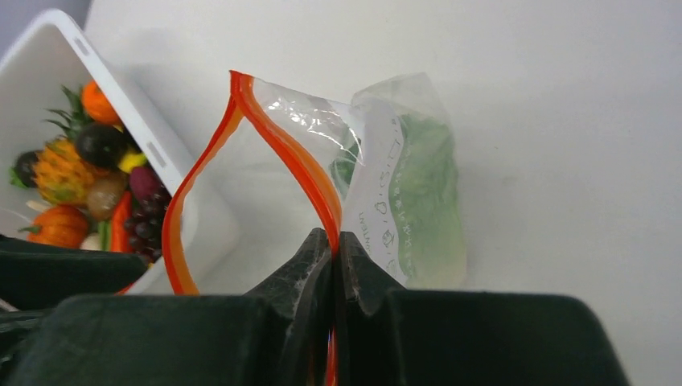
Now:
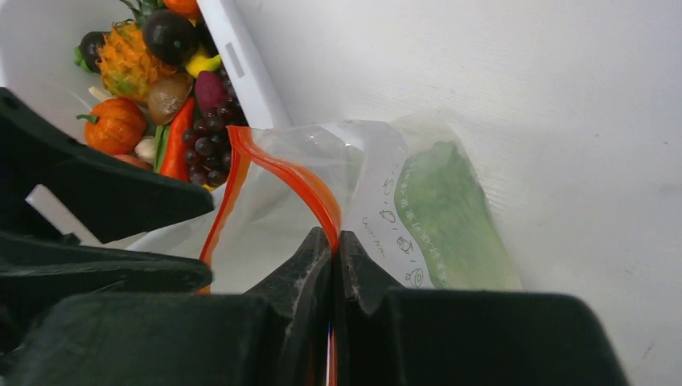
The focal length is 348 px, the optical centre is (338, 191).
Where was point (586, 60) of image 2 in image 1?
[430, 100]
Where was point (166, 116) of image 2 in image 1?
[106, 211]
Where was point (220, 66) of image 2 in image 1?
[146, 161]
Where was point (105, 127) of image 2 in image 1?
[48, 234]
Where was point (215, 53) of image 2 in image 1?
[140, 151]
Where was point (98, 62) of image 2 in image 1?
[34, 177]
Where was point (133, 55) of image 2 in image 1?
[67, 166]
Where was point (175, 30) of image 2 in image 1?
[103, 138]
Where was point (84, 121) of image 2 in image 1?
[27, 233]
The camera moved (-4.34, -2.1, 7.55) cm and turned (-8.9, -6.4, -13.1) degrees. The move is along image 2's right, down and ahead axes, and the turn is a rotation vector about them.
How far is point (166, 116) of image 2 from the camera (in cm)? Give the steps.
Match in image 1: (106, 211)
Lens distortion: small
Corrected for the turn = (106, 211) rotated by (8.9, 6.4, 13.1) degrees = (163, 111)
Disparity in y = 111 − 116 = -5 px, too small to triangulate
Depth by eye ≈ 41.8 cm
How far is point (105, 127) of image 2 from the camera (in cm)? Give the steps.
Match in image 1: (48, 234)
Lens distortion: small
Corrected for the turn = (48, 234) rotated by (8.9, 6.4, 13.1) degrees = (110, 121)
Disparity in y = 121 − 127 = -6 px, too small to triangulate
Depth by eye ≈ 44.4 cm
